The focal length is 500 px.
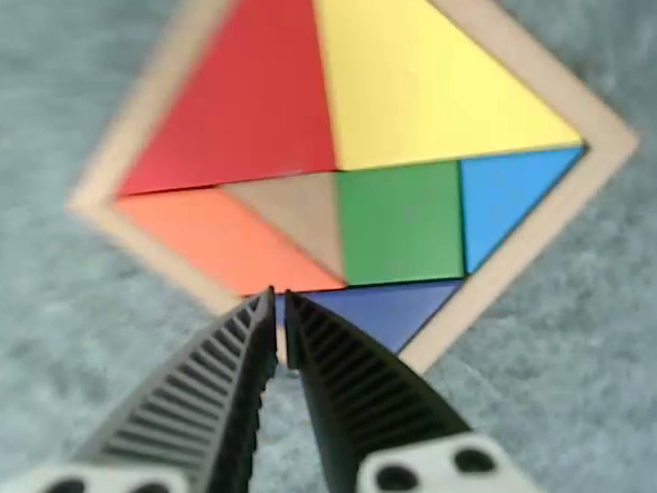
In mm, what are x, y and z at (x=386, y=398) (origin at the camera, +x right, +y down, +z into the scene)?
(10, 28, 91)

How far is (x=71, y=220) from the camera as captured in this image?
16.6cm

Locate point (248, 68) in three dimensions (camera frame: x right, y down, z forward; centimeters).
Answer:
(-2.2, -4.9, 13.9)

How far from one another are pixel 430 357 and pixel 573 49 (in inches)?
3.99

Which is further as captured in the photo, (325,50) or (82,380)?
(82,380)

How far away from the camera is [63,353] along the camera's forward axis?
0.594 ft

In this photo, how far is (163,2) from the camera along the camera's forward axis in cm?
14.3

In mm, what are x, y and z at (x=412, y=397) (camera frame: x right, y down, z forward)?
(15, 27, 91)

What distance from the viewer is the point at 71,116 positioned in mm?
155

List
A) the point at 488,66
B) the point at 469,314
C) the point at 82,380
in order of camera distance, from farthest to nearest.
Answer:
1. the point at 82,380
2. the point at 469,314
3. the point at 488,66

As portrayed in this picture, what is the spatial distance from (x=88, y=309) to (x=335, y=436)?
124mm

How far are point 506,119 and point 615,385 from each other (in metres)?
0.102

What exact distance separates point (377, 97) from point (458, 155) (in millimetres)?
28

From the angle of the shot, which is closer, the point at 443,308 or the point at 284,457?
the point at 443,308

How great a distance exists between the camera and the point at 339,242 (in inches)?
6.05

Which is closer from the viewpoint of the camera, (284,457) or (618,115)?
(618,115)

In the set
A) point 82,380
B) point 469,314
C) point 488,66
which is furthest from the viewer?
point 82,380

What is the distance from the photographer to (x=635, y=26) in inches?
5.49

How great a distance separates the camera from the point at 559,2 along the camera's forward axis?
13.9 centimetres

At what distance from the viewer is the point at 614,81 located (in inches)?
5.69

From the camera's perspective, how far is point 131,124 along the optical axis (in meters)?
0.147

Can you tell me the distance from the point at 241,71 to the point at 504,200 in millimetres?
84
